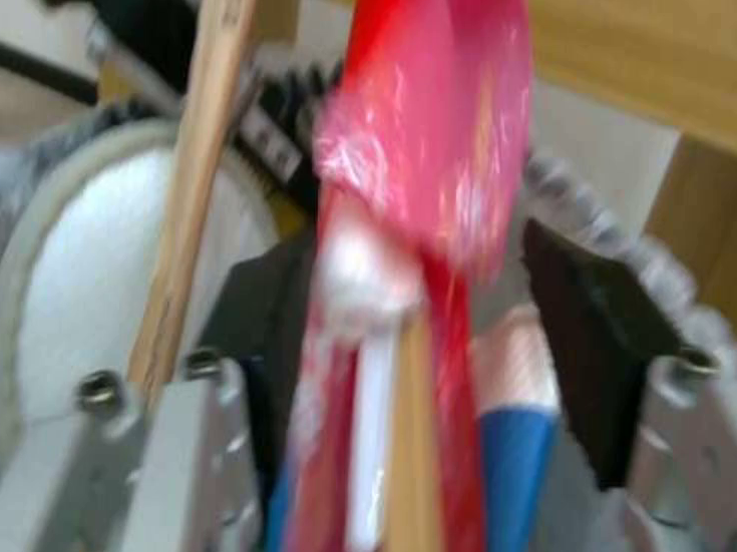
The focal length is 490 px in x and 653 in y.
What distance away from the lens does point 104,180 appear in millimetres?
125

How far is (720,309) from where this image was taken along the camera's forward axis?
470 mm

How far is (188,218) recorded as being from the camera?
11.8 cm

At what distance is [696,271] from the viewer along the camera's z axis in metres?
0.523

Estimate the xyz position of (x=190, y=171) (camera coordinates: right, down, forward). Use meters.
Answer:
(-0.044, -0.019, 0.121)

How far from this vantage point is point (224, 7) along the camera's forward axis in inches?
4.82

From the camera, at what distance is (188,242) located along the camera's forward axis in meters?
0.117

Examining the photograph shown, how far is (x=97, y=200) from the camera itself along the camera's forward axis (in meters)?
0.124

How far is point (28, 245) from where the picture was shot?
0.390 ft

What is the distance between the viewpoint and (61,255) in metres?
0.121
